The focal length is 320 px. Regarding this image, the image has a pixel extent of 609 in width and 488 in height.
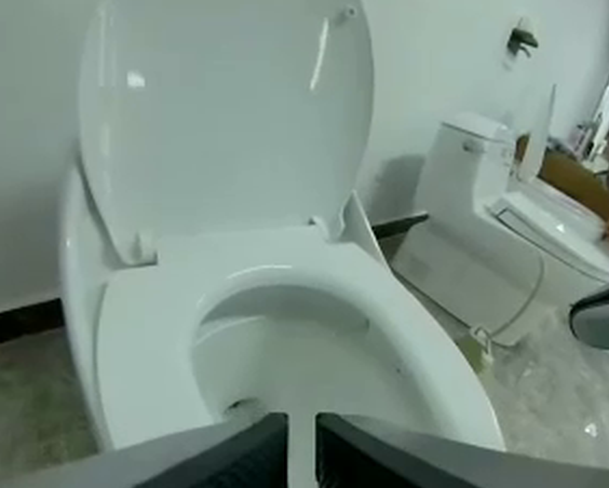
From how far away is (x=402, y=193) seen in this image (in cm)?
139.6

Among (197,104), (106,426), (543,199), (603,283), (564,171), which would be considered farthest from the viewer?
(564,171)

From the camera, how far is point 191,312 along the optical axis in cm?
30.1

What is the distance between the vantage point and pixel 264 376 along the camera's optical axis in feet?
1.59

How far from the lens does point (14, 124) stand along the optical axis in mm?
428

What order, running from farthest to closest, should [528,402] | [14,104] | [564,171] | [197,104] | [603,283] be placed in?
[564,171], [528,402], [603,283], [14,104], [197,104]

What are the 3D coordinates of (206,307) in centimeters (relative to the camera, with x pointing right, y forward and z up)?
(-10.0, 32.0, -6.5)

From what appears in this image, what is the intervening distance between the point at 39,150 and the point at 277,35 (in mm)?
468

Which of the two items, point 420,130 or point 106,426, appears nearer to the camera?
point 106,426

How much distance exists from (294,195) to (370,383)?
0.919ft

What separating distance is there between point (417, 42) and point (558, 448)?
134.1cm

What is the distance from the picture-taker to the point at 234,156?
382 mm

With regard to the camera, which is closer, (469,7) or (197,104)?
(197,104)

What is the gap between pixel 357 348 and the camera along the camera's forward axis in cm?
45.2

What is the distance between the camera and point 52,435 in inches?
18.51

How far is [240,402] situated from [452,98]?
1.34 m

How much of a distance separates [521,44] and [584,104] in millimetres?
2660

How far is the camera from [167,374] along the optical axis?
24.5 cm

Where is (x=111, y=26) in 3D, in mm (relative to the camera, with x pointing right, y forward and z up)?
(-181, 249, 207)

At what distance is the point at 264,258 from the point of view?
0.39m

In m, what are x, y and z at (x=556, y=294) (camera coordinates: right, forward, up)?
(0.765, 0.844, -0.149)

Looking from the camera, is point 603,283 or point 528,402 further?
point 528,402

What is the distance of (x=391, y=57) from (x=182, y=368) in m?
1.00
